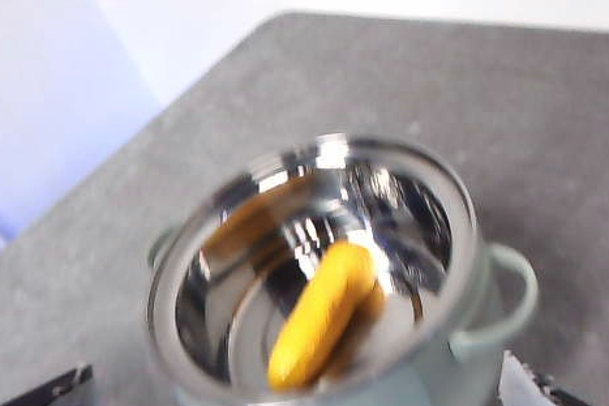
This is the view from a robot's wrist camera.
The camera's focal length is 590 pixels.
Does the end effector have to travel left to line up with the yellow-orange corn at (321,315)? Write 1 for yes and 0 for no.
0
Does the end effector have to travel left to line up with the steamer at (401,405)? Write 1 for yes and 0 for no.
0
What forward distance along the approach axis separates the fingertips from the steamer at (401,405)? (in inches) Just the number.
6.7
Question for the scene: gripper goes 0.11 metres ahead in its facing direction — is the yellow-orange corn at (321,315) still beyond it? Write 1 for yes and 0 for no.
1
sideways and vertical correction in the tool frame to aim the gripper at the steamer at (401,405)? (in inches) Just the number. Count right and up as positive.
[2.2, -4.9]
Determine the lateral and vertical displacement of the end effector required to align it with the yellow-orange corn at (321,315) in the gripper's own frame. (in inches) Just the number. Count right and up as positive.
[0.5, -4.6]
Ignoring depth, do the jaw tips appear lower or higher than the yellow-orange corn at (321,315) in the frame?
lower
